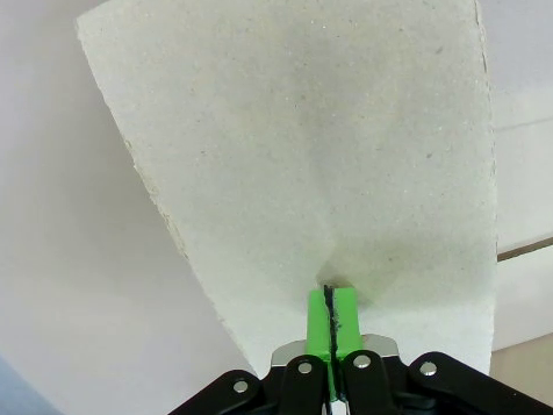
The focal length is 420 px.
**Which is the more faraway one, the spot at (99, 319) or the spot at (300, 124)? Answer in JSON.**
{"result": "spot at (99, 319)"}

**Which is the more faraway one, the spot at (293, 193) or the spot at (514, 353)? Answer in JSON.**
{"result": "spot at (514, 353)"}

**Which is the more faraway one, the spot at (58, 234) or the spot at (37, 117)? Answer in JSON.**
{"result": "spot at (58, 234)"}

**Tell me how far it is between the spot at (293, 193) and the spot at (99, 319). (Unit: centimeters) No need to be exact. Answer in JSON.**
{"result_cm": 27}

